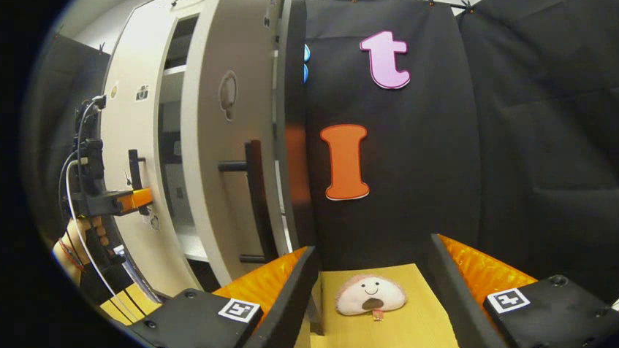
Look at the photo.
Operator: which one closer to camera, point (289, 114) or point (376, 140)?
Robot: Point (289, 114)
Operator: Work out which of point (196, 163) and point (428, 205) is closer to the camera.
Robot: Point (196, 163)
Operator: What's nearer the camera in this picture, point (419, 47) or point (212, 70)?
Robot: Point (212, 70)
